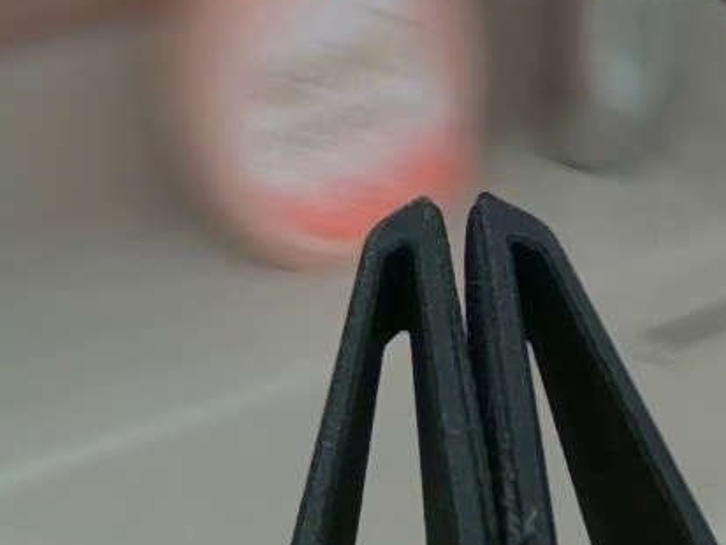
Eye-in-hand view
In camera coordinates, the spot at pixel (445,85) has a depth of 414mm.
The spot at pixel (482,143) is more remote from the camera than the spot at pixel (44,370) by 90mm.
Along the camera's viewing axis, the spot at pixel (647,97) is 452mm out.
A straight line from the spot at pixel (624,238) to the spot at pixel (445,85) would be 91mm long.
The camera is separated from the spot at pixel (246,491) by 388mm.
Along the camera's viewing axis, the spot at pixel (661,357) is 436mm out.
